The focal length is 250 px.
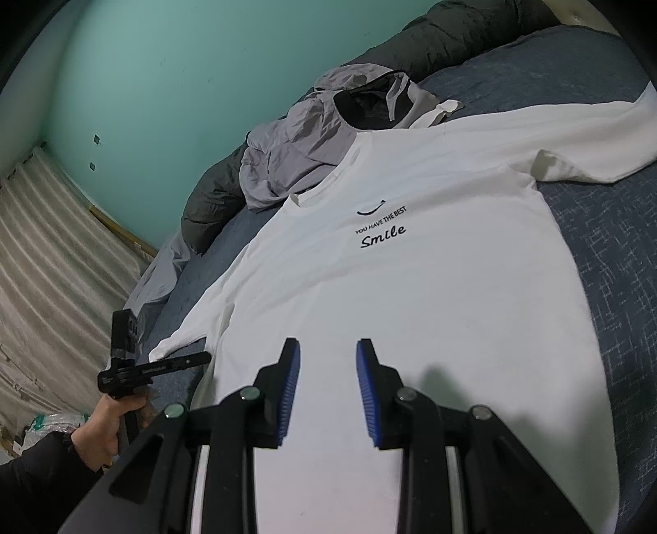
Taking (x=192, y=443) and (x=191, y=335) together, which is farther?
(x=191, y=335)

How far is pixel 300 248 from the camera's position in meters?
0.346

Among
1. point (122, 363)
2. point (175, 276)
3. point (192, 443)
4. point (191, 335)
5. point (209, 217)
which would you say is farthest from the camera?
point (175, 276)

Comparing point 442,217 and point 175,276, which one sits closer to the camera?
point 442,217

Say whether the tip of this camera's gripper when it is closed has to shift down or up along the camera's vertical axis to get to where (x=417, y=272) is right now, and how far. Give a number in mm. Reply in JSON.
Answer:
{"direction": "up", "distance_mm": 45}

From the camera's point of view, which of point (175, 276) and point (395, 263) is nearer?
point (395, 263)

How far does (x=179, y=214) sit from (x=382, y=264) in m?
1.617

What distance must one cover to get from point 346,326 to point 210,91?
1227 millimetres

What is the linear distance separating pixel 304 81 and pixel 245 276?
2.887 feet

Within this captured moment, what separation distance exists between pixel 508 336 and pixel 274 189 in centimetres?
59.9

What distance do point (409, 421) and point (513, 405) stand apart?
6.8 centimetres

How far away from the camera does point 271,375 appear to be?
9.3 cm

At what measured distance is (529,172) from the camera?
142 mm

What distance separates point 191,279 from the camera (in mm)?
880

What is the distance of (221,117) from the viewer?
923 mm

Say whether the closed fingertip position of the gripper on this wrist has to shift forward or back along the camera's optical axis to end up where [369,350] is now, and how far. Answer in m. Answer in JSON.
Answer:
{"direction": "back", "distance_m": 0.020}

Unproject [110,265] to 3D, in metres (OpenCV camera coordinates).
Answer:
(-1.598, -0.138, 1.354)

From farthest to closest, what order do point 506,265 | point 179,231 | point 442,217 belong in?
point 179,231 > point 442,217 > point 506,265

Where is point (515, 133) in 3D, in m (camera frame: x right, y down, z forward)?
(0.191, -0.154, 0.170)

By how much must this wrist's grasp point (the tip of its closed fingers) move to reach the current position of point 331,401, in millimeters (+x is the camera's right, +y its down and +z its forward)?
(2, 47, 37)

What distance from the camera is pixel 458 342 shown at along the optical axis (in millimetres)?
130

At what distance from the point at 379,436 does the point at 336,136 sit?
516mm

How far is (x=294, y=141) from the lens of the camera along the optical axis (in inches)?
20.86

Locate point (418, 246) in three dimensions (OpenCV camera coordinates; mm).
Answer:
(74, -31, 196)

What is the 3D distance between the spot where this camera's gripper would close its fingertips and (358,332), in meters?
0.064

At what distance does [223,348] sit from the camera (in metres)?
0.340

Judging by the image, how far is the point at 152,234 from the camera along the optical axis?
1550mm
